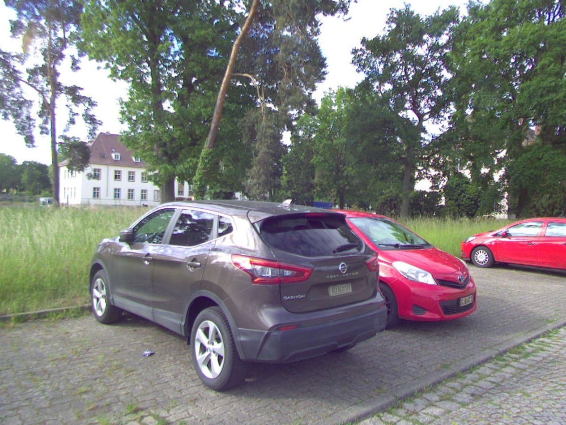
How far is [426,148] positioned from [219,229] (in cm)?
3294

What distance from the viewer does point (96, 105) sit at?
41970mm

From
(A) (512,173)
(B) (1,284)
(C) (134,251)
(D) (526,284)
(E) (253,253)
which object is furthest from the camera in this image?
(A) (512,173)

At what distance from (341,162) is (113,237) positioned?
2199 inches

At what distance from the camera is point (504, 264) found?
13127 millimetres

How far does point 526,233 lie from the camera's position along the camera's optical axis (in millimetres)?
11700

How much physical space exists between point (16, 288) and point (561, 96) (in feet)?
127

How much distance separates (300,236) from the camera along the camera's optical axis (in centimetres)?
402

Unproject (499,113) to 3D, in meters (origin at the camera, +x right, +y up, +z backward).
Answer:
(20.54, 9.09, -41.70)

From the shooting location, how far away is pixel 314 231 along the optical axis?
4625 millimetres

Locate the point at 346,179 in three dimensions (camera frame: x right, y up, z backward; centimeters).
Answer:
(872, 432, -6073)

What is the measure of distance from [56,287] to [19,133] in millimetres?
41107

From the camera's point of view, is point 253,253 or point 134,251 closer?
point 253,253

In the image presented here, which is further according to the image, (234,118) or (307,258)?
(234,118)

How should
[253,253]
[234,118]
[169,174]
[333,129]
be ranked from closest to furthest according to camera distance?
[253,253]
[234,118]
[169,174]
[333,129]

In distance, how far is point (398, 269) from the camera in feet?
18.7

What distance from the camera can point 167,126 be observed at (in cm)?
3353

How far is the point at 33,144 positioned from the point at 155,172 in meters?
18.7

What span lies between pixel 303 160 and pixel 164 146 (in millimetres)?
30125

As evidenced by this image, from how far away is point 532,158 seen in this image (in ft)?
120

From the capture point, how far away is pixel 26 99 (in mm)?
41277

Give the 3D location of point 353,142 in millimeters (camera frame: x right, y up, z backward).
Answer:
(5616, 5392, -35205)

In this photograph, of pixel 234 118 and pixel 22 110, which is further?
pixel 22 110
